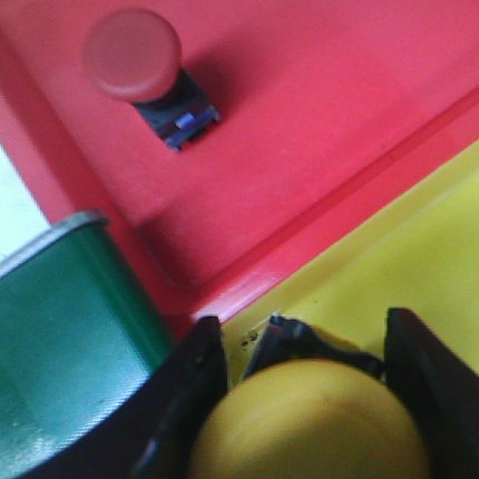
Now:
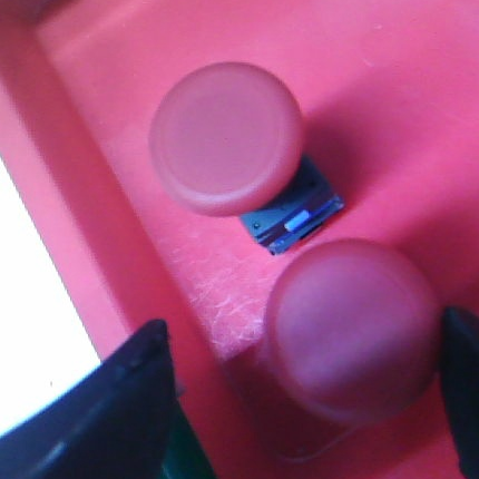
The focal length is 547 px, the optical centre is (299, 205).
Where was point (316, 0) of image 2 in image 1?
out of view
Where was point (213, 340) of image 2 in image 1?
[128, 214]
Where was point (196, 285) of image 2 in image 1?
[114, 177]
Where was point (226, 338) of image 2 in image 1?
[138, 212]
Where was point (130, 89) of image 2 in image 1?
[58, 37]
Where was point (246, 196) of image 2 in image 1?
[146, 89]
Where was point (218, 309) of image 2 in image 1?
[131, 193]
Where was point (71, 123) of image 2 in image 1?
[12, 61]
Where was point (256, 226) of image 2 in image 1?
[155, 121]
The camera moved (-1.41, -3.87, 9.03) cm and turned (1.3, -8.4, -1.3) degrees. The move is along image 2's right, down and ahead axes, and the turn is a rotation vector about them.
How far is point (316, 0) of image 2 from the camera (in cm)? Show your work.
In image 1: out of view, so can't triangulate
Estimated depth ≈ 21.9 cm
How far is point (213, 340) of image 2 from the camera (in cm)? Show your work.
In image 1: (128, 214)
Lens distortion: small
Corrected for the turn = (128, 214) rotated by (-1.3, 8.4, 1.3) degrees = (212, 223)
Parallax in y = 223 − 340 = -117 px
Pixels from centre = 223 − 205 = 18 px
Depth = (focal length × move down − pixels from centre × move ahead) / parallax = (547 × (-3.87) − 18 × 9.03) / (-117) = (-2116.89 − 162.54) / (-117) = -2279.43 / (-117) = 19.5 cm
